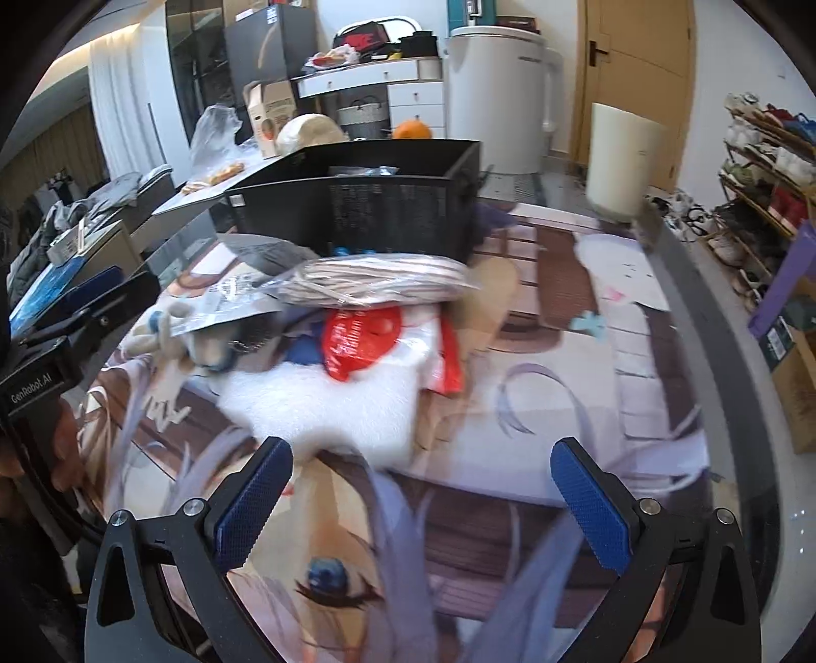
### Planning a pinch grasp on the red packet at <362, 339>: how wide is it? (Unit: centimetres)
3.6 cm.

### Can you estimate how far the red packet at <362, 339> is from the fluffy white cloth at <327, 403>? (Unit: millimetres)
33 mm.

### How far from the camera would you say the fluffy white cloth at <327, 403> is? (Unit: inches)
5.0 in.

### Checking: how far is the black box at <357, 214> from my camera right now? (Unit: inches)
6.8 in.

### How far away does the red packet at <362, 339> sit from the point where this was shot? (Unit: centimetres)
14.1 cm.

